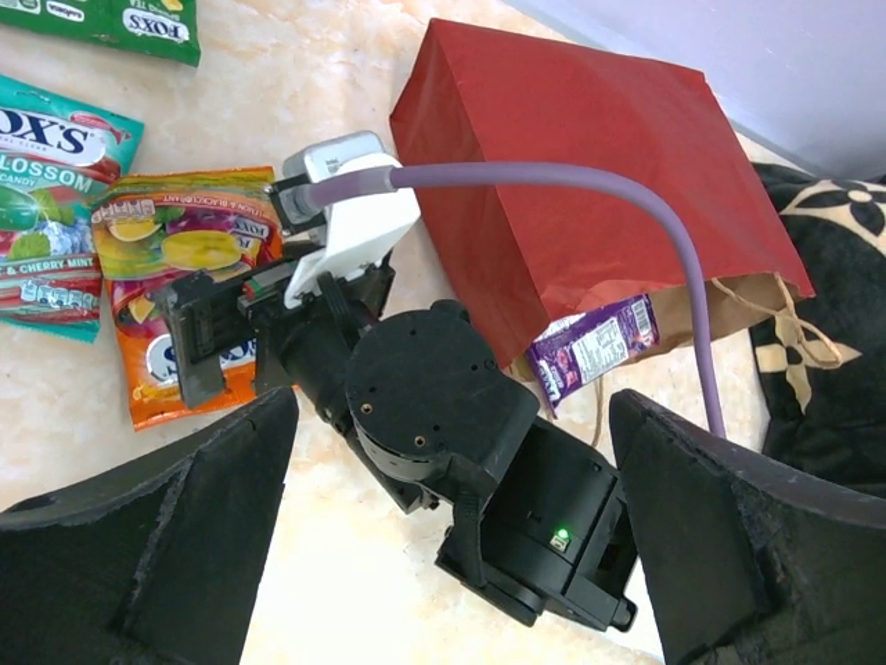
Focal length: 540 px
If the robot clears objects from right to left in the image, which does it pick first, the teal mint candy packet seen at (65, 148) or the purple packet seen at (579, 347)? The purple packet.
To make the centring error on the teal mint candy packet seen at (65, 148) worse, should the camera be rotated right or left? Right.
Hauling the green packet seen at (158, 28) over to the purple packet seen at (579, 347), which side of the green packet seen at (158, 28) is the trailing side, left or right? Left.
